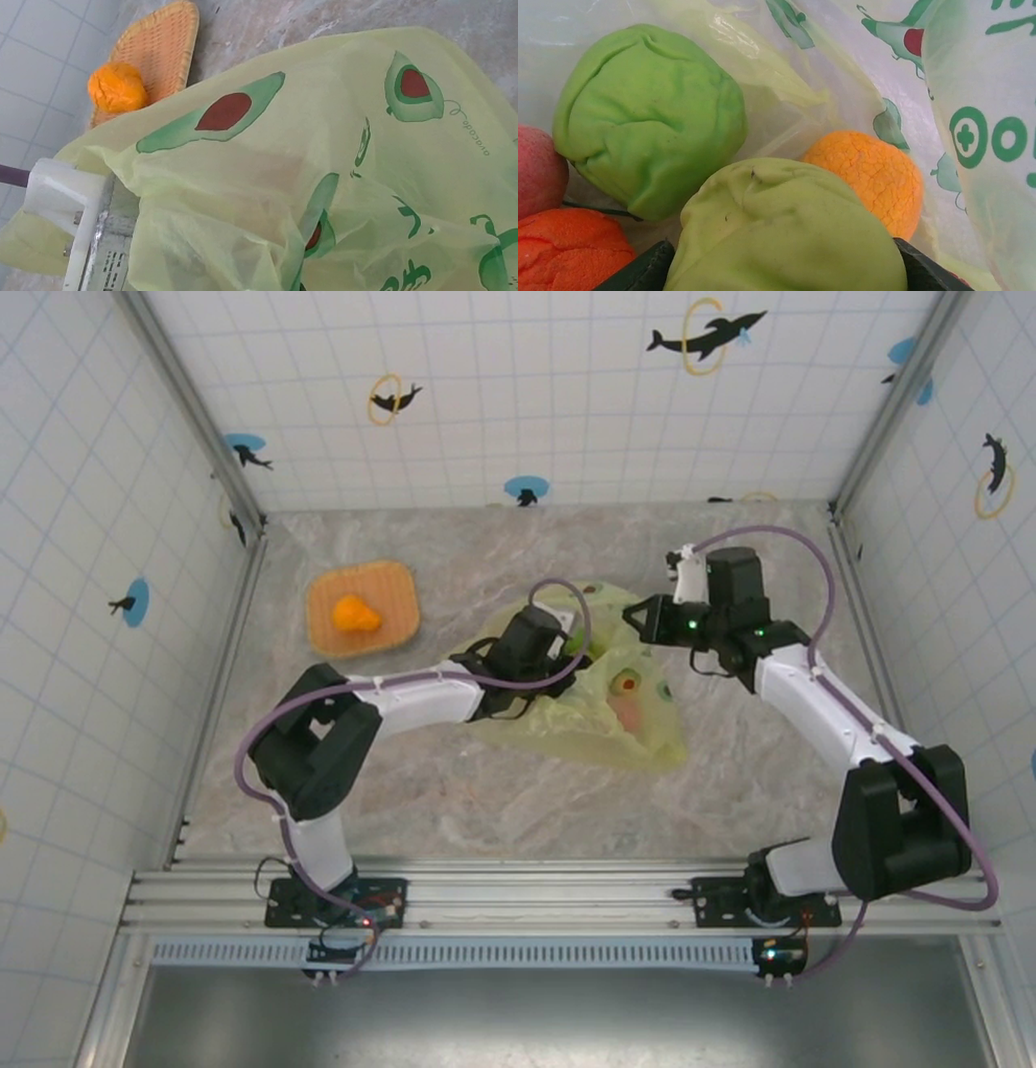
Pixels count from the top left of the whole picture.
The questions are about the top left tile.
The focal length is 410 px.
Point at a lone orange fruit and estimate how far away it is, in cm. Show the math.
Pixel: (116, 87)
Opposite edges: (90, 98), (141, 79)
Size in the image = √((141 − 90)² + (98 − 79)²) = 54 px
Actual size ≈ 6.8 cm
Depth = focal length × actual size ÷ size in the image = 410 × 6.8 ÷ 54 = 51.6 cm
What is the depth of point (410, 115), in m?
0.20
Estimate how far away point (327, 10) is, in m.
0.39
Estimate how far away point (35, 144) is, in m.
0.71
